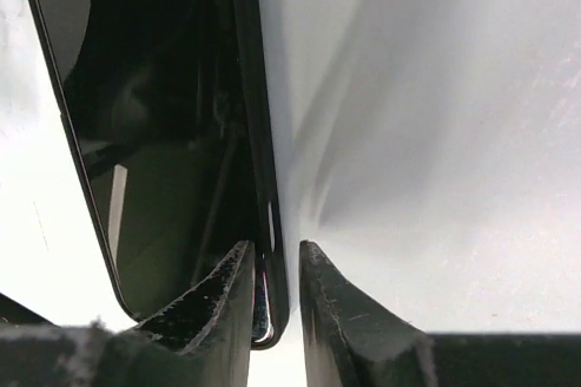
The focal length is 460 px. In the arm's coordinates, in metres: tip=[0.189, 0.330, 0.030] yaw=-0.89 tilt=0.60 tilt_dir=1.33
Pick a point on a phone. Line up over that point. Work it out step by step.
Phone: pixel (145, 0)
Spot straight below the gripper: (274, 237)
Gap right in the image ~ -0.038 m
Gap up in the image ~ 0.073 m
Image right, in the arm's axes = (cos(yaw), sin(yaw)) = (cos(-0.89), sin(-0.89)) = (0.629, -0.777)
Image up, in the arm's axes = (-sin(yaw), cos(yaw)) = (0.777, 0.629)
Move = gap right * image right + gap up * image up = -0.038 * (0.629, -0.777) + 0.073 * (0.777, 0.629) = (0.033, 0.075) m
Target = tip + move = (0.189, 0.330) + (0.033, 0.075) = (0.222, 0.405) m
Distance to move = sqrt(0.033**2 + 0.075**2) = 0.082 m
Lined up to begin with (within 0.02 m)? 0.082 >= 0.02, so no
